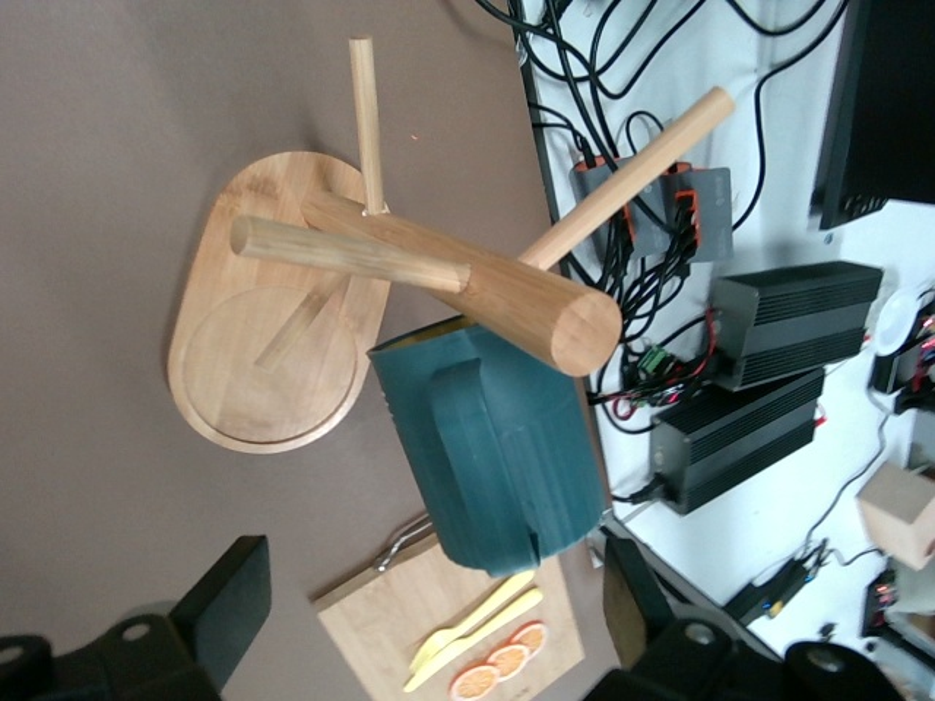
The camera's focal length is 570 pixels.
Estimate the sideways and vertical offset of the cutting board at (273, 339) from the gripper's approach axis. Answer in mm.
left 126, up 54
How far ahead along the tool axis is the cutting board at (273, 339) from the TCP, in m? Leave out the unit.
0.230
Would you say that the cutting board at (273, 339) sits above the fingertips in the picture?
yes
